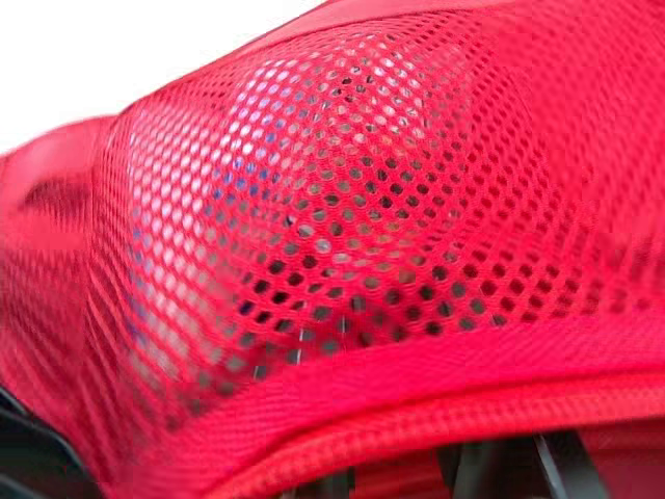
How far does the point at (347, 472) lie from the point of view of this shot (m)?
0.069

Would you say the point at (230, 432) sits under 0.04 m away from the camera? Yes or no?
No

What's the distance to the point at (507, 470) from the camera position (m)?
0.063

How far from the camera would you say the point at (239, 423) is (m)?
0.077

